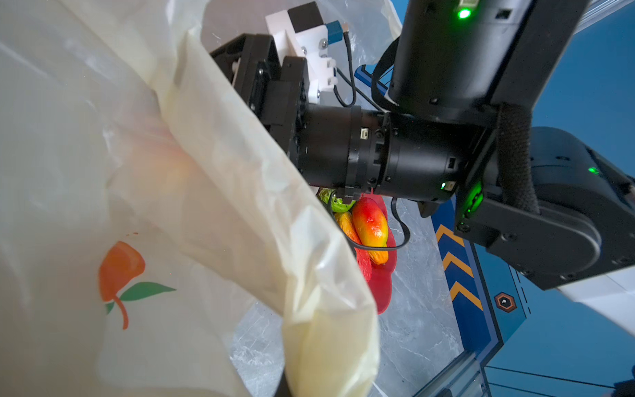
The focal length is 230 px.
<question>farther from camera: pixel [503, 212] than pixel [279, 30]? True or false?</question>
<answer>False</answer>
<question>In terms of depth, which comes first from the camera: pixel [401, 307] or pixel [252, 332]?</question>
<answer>pixel [252, 332]</answer>
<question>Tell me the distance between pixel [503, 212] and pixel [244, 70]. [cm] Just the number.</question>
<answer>13.6</answer>
